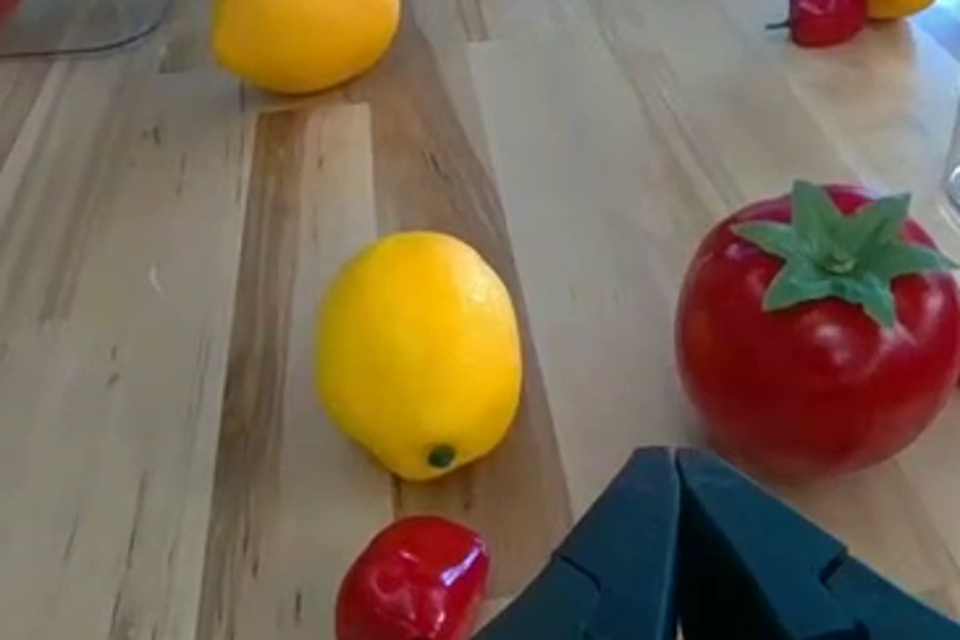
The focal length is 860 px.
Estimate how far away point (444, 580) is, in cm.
17.9
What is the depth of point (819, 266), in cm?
19.1
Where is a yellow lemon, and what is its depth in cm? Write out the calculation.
Location: (418, 331)
Endpoints: (418, 232), (418, 478)
Apparent size = 478 - 232 = 246 px
True size ≈ 6.2 cm
Depth = focal length · true size / apparent size = 860 · 6.2 / 246 = 21.7 cm
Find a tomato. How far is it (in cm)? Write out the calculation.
Location: (819, 386)
Endpoints: (684, 388), (950, 276)
Apparent size = √((950 - 684)² + (388 - 276)²) = 289 px
True size ≈ 6.6 cm
Depth = focal length · true size / apparent size = 860 · 6.6 / 289 = 19.6 cm
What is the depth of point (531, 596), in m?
0.07
